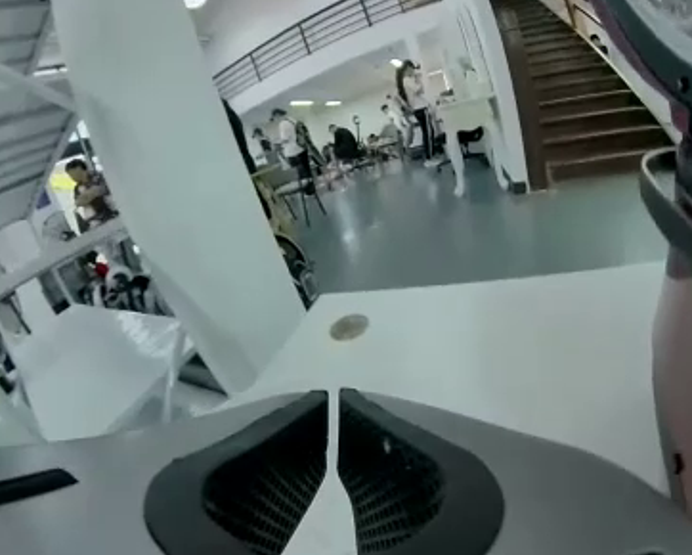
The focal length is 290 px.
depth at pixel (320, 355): 38.0 centimeters.
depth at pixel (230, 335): 62.8 centimeters.
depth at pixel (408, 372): 31.0 centimeters.
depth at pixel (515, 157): 185.0 centimeters.
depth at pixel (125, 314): 121.1 centimeters.
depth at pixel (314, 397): 10.6 centimeters.
